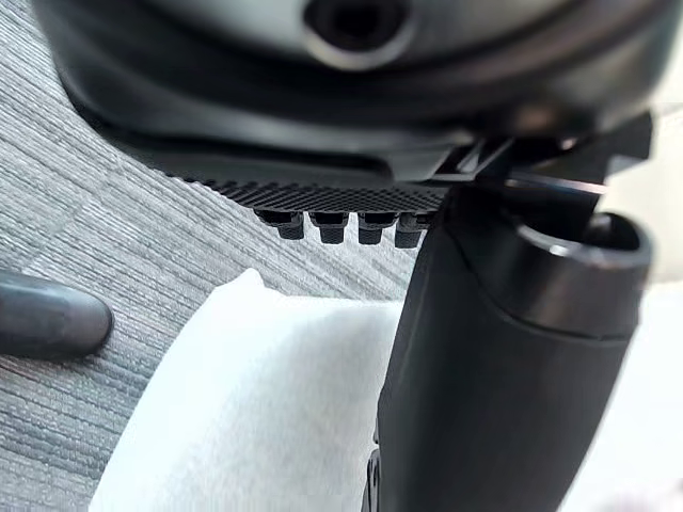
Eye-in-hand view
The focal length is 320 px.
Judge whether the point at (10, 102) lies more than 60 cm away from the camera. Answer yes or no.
no

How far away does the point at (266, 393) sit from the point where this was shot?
The point at (266, 393) sits about 16.7 cm away.

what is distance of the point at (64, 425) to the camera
Depth: 27.1 cm.

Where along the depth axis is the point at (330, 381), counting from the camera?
The camera is 15.5 cm from the point at (330, 381).

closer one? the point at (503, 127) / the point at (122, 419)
Pretty sure it's the point at (503, 127).

